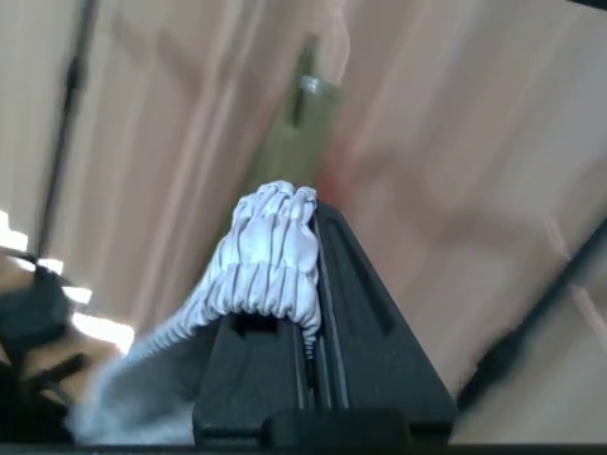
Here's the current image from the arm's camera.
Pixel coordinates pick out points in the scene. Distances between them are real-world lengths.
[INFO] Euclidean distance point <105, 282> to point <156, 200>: 29.1 cm
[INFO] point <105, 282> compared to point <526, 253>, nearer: Point <526, 253>
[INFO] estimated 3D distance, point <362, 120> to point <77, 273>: 79.9 cm
